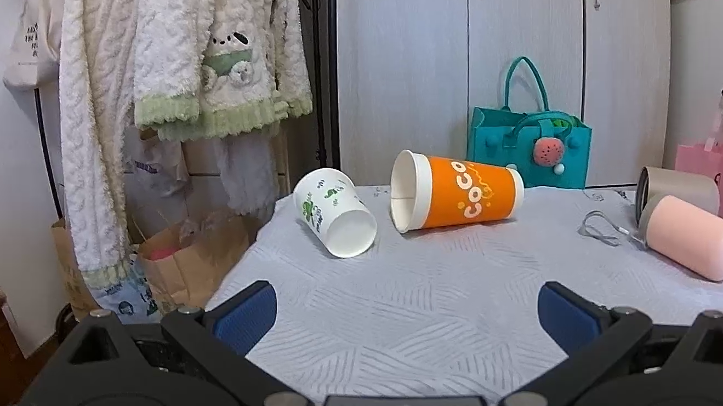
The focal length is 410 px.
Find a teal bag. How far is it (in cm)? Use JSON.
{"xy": [529, 147], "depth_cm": 91.8}
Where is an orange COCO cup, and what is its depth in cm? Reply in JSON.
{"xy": [455, 191], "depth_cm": 41.7}
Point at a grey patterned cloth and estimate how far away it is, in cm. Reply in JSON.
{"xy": [409, 289], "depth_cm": 33.2}
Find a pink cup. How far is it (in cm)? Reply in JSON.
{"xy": [692, 243], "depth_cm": 32.9}
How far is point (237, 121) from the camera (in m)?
0.727
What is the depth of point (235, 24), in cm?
68.4
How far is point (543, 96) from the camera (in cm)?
104.8
